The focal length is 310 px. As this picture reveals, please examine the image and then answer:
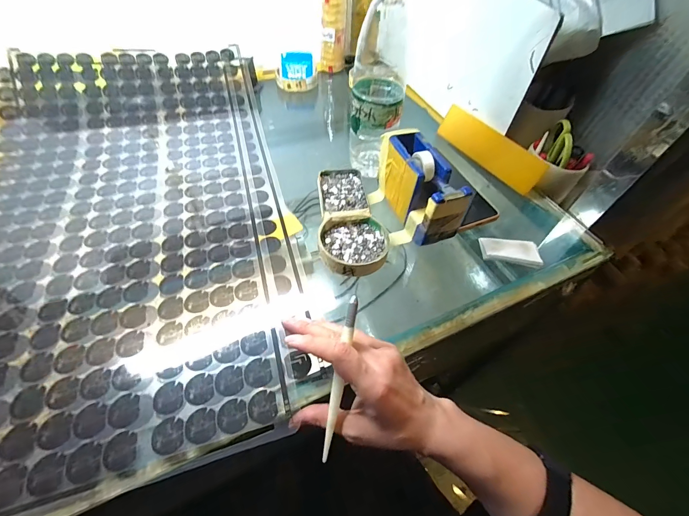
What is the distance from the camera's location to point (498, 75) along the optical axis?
45.5cm

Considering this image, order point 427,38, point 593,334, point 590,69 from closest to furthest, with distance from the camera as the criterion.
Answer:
point 590,69 → point 427,38 → point 593,334

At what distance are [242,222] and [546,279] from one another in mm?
374

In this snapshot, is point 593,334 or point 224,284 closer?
point 224,284

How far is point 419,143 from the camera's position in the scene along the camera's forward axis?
0.387 m

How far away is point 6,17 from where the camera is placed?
56.4 centimetres

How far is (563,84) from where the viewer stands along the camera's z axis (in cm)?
46.7

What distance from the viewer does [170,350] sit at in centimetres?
29.2

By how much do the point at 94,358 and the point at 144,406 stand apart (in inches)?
2.75

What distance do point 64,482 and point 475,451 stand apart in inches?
12.43

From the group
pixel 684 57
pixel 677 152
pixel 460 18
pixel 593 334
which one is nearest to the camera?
pixel 684 57

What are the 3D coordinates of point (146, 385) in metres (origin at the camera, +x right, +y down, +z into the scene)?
(-0.171, 0.110, 0.273)

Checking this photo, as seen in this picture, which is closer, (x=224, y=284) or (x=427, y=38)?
(x=224, y=284)

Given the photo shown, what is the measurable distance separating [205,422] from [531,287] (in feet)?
1.197

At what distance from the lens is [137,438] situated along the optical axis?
0.823 feet

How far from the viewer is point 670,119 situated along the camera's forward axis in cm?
31.6

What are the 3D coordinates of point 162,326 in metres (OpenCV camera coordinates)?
(-0.177, 0.067, 0.307)

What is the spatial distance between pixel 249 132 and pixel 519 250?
44.3 centimetres

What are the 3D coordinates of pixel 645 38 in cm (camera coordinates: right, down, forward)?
(36.7, -26.8, 37.9)

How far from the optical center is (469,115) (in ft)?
1.622

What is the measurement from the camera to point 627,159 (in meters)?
0.362

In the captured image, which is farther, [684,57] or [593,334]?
[593,334]

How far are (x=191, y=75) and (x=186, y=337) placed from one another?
0.480 metres
